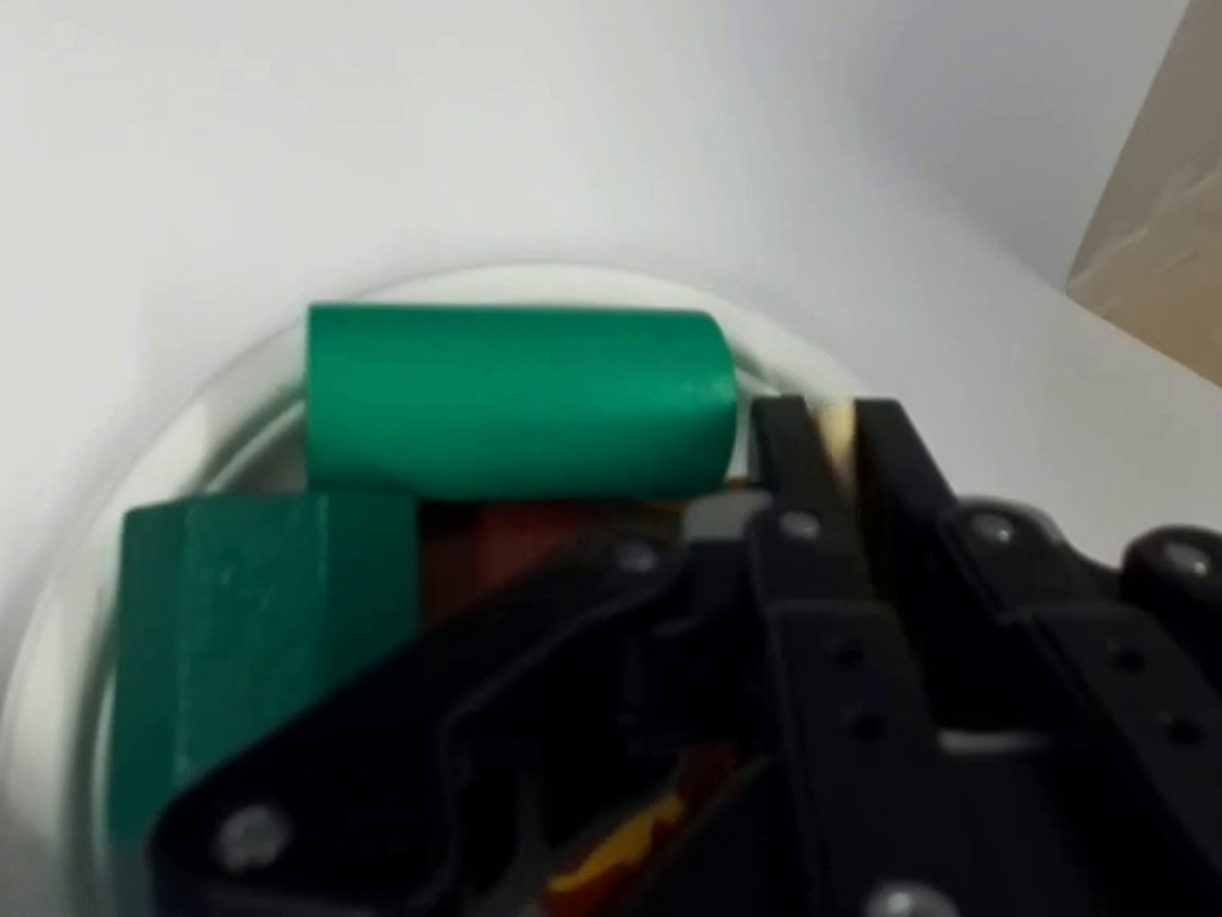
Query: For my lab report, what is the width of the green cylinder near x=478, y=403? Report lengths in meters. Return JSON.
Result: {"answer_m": 0.028}
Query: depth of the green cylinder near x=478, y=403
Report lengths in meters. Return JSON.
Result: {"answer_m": 0.164}
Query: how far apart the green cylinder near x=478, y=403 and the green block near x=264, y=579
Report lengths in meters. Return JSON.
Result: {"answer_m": 0.037}
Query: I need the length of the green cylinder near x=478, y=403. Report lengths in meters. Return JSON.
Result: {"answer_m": 0.060}
